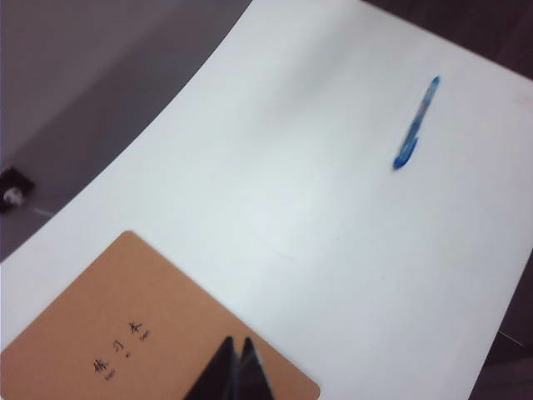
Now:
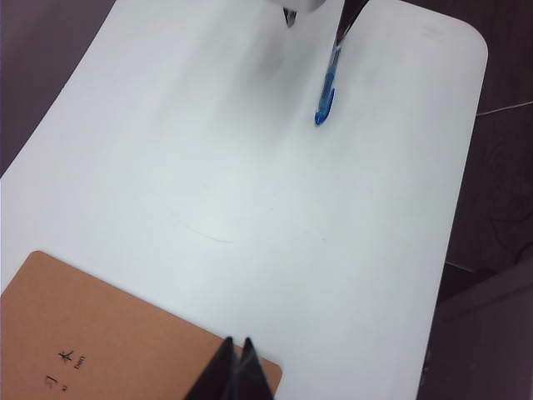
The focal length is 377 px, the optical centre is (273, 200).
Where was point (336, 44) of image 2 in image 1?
[426, 98]
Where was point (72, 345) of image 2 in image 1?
[142, 319]
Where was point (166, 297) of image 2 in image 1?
[227, 296]
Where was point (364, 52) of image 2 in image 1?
[452, 108]
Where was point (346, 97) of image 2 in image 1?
[426, 148]
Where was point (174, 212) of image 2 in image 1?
[248, 222]
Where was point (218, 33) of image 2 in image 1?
[317, 70]
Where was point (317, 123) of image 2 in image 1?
[396, 167]
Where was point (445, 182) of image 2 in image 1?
[513, 248]
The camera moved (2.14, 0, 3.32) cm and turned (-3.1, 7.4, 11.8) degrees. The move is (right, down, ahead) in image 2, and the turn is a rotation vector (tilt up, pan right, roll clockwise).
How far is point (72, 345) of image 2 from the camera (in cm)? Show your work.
In image 1: (142, 319)
Lens distortion: small
Without the rotation = (142, 319) rotated by (3.1, -7.4, -11.8) degrees = (114, 332)
Shift in x = 114 - 72 = 42 px
Pixels from centre = 114 - 273 = -159 px
Depth = (focal length * move right - pixels from centre * move ahead) / shift = (377 * 2.14 - (-159) * 3.32) / 42 = (806.78 - (-527.88)) / 42 = 1334.66 / 42 = 31.8 cm
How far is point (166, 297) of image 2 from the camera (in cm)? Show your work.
In image 1: (227, 296)
Lens distortion: small
Without the rotation = (227, 296) rotated by (3.1, -7.4, -11.8) degrees = (197, 289)
Shift in x = 197 - 166 = 31 px
Pixels from centre = 197 - 273 = -76 px
Depth = (focal length * move right - pixels from centre * move ahead) / shift = (377 * 2.14 - (-76) * 3.32) / 31 = (806.78 - (-252.32)) / 31 = 1059.1 / 31 = 34.2 cm
